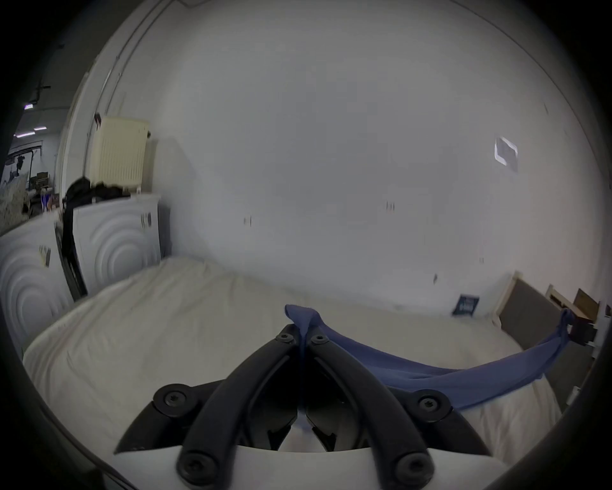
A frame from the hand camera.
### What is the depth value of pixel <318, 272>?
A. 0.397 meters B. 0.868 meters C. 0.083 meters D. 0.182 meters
B.

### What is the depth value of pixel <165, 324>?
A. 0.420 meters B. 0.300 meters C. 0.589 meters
A.

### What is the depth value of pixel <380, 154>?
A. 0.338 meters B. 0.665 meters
B.

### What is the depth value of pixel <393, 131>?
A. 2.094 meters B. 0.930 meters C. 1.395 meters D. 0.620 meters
D.

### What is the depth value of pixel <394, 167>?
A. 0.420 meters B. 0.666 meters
B.

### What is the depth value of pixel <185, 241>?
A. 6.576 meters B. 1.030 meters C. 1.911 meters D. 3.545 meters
B.

